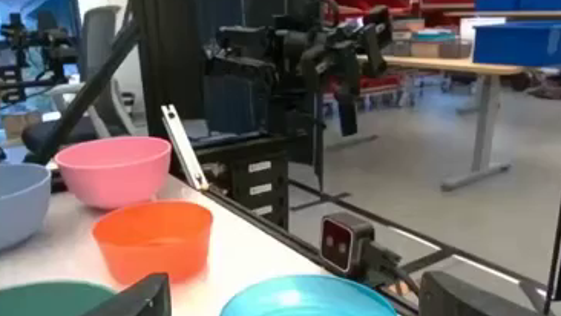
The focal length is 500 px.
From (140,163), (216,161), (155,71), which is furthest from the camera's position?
(216,161)

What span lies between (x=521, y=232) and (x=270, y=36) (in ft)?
5.969

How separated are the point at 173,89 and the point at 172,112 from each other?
0.186 ft

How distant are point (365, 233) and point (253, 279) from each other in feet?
0.387

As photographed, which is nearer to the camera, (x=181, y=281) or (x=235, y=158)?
(x=181, y=281)

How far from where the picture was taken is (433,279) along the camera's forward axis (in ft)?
0.330

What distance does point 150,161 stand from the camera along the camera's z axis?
2.063 ft

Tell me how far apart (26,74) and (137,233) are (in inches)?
88.96

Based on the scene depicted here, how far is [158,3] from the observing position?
0.737 meters

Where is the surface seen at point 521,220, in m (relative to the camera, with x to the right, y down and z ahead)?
(1.127, 0.296, 2.367)

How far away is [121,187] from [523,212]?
7.527ft

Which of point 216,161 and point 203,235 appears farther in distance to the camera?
point 216,161

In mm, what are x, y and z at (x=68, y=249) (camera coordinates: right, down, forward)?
(-237, 101, 531)

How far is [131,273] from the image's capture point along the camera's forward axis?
44.6 cm

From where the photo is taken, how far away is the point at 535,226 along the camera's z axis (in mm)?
2291

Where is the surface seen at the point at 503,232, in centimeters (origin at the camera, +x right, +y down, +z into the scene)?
(99.2, 33.6, 224.7)

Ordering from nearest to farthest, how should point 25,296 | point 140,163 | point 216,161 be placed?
point 25,296, point 140,163, point 216,161

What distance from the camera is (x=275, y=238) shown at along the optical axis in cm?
55.3

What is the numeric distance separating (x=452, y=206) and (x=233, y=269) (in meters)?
2.254

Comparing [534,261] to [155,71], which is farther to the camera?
[534,261]

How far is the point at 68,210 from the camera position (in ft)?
2.088

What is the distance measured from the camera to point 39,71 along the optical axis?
2.415m

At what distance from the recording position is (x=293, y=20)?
886 mm
